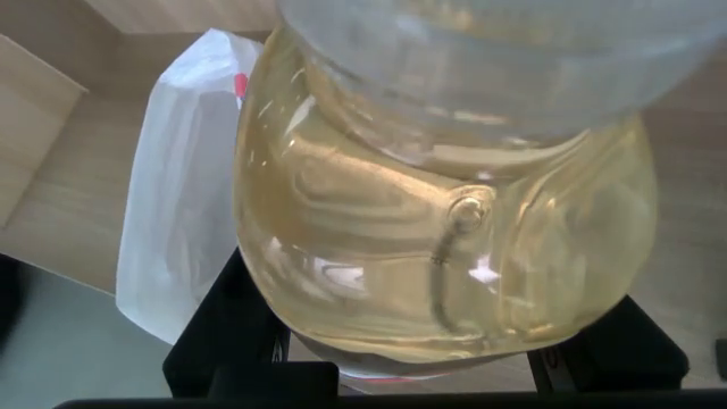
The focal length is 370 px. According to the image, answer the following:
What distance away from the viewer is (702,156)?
378mm

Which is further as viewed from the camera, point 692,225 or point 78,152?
point 78,152

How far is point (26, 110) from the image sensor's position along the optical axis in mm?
650

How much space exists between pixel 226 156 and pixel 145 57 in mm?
372

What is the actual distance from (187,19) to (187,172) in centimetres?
32.5

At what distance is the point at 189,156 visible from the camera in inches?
19.15

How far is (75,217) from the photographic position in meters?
0.591

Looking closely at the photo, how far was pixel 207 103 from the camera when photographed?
1.644 ft

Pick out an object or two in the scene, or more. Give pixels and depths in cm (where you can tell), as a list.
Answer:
- bottle [456, 227]
- bag [182, 216]: 48.1 cm

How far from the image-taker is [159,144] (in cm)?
45.0

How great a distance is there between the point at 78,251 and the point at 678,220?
771 millimetres

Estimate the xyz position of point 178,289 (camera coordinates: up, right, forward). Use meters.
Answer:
(-0.098, -0.210, 0.421)

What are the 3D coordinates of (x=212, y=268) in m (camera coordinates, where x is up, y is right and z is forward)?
(-0.084, -0.192, 0.475)

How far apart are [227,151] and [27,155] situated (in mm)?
436

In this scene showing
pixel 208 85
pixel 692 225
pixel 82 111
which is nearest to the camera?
pixel 692 225

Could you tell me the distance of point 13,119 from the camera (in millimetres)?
635

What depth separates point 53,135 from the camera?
69.3 cm

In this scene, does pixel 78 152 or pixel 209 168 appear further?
pixel 78 152
